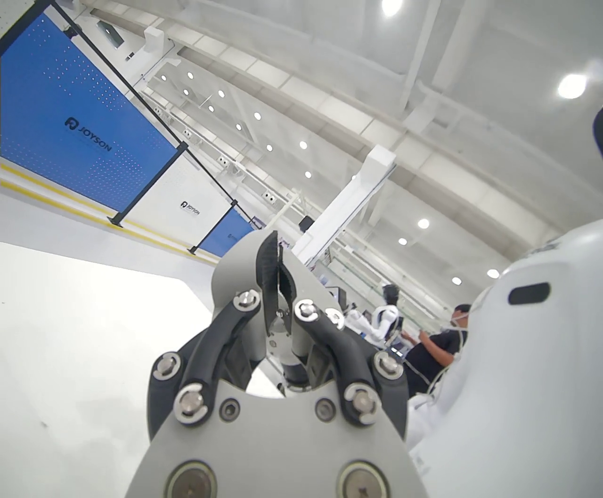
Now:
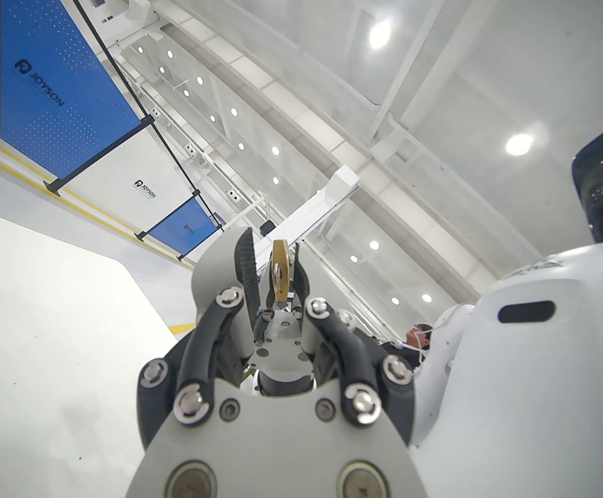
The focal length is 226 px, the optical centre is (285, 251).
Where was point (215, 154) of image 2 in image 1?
[246, 161]
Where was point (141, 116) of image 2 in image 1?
[176, 143]
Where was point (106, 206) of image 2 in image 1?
[161, 228]
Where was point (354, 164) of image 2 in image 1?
[388, 141]
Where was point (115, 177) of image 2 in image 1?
[164, 201]
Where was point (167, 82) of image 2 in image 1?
[192, 103]
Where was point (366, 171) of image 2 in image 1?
[402, 146]
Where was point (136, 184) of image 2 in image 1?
[182, 205]
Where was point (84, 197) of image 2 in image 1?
[142, 225]
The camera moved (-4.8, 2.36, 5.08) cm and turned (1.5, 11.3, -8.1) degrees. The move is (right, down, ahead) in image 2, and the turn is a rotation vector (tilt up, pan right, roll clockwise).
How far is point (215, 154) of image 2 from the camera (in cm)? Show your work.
Match in image 1: (246, 161)
Lens distortion: small
Corrected for the turn = (246, 161) rotated by (-1.5, -11.3, 8.1) degrees = (212, 156)
Shift in x = 212 - 215 = -3 px, too small to triangulate
Estimated depth: about 661.5 cm
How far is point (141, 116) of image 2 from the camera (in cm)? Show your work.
Match in image 1: (176, 143)
Lens distortion: too large to triangulate
Estimated depth: about 219.3 cm
